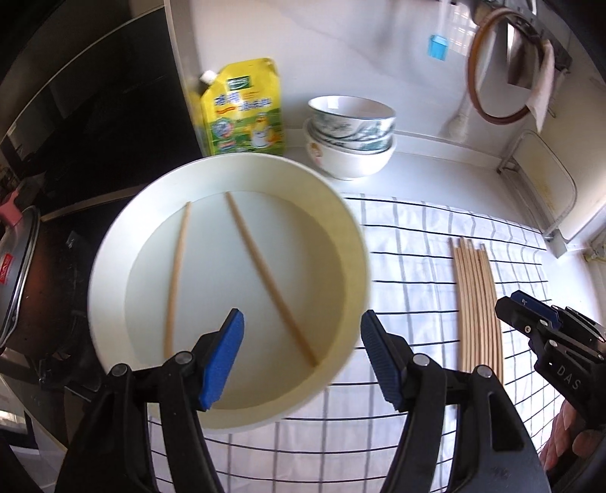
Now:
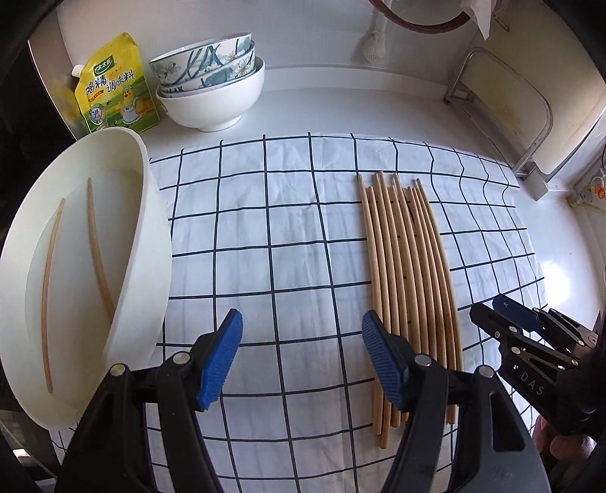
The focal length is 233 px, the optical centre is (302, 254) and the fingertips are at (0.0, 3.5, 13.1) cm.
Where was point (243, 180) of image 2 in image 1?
[382, 231]
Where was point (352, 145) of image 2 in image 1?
[448, 216]
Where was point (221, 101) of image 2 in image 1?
[368, 163]
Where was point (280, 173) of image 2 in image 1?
[405, 230]
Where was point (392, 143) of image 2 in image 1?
[471, 216]
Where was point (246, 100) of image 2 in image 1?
[380, 166]
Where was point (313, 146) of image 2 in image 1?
[426, 214]
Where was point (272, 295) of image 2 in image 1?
[408, 315]
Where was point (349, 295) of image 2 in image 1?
[448, 317]
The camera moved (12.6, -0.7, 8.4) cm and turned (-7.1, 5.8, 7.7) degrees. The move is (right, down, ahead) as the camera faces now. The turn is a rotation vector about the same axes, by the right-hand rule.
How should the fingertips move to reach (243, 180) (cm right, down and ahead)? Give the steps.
Same point in image 1: (382, 231)
Lens distortion: too large to triangulate
Estimated depth ≈ 21.3 cm
Right of the camera ≈ -5.7 cm
Down from the camera ≈ -7.1 cm
From the fingertips = (right, down, depth) - fingertips = (-5.7, -7.1, 21.3) - (0.0, 3.5, 13.1) = (-5.7, -10.6, 8.2) cm
Would the fingertips close on that exact spot? no
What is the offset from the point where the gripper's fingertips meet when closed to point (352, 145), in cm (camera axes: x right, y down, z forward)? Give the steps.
Same point in image 1: (448, 216)
Lens distortion: too large to triangulate
Estimated depth ≈ 22.1 cm
Right of the camera ≈ 5.2 cm
Down from the camera ≈ -11.3 cm
From the fingertips = (right, down, depth) - fingertips = (5.2, -11.3, 22.1) - (0.0, 3.5, 13.1) = (5.2, -14.8, 9.0) cm
Would the fingertips close on that exact spot? no
